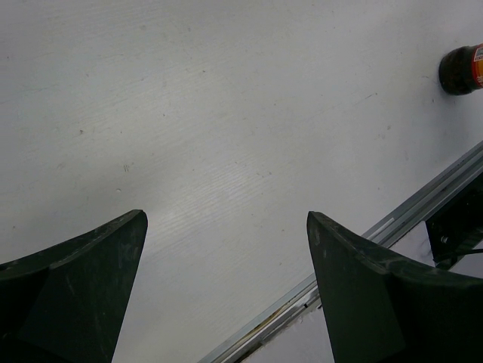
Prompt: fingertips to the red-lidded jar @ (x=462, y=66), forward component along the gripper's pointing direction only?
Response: The red-lidded jar @ (x=462, y=66) is 0.294 m ahead.

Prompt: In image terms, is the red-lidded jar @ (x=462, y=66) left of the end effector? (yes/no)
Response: no

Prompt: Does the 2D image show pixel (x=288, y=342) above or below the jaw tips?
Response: Pixel (x=288, y=342) appears below the jaw tips in the 2D image.

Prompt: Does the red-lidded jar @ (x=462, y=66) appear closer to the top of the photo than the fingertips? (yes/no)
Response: Yes.

